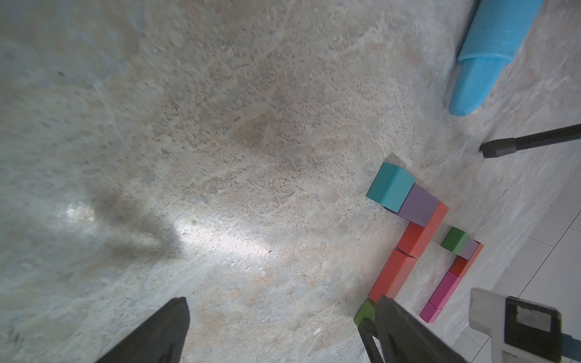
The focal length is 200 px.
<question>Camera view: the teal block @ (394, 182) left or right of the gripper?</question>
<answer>Right.</answer>
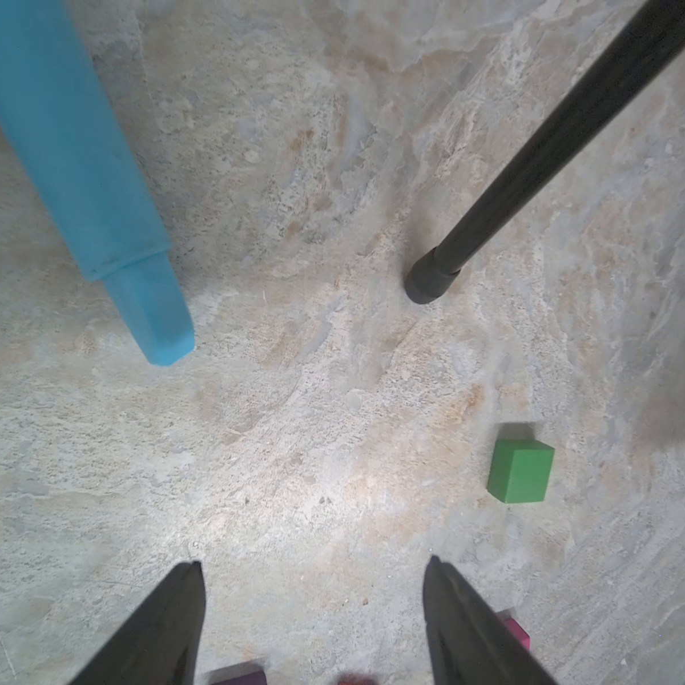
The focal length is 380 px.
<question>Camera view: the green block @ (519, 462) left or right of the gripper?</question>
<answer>Right.</answer>
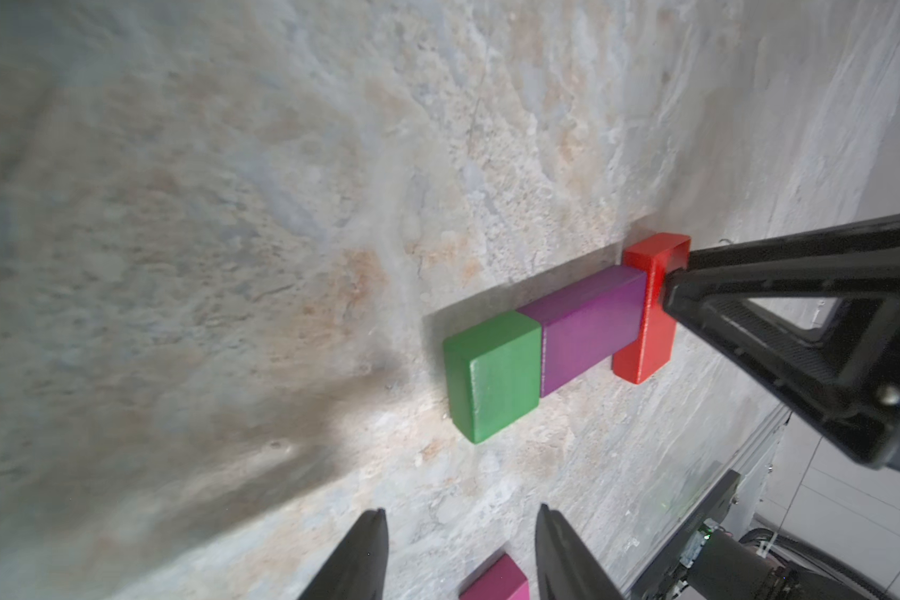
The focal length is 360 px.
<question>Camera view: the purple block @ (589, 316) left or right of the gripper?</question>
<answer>Right.</answer>
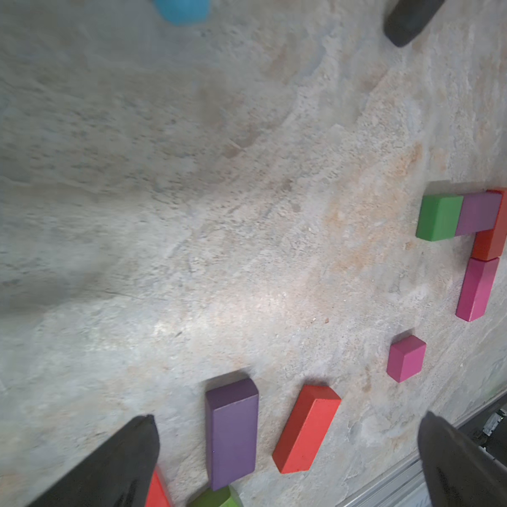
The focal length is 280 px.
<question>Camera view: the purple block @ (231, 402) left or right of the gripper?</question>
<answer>Left.</answer>
